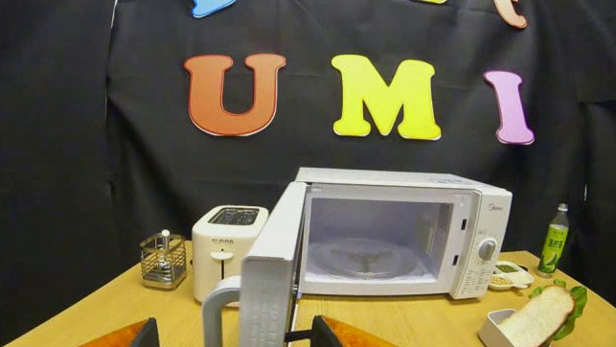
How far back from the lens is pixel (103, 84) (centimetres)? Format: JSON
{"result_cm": 73}
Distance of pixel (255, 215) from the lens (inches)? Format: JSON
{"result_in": 21}
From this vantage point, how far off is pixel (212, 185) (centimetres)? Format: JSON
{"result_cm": 83}
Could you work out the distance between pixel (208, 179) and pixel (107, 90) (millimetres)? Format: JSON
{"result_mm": 445}
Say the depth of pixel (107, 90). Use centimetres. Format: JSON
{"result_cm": 74}
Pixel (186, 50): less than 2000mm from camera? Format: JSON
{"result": true}
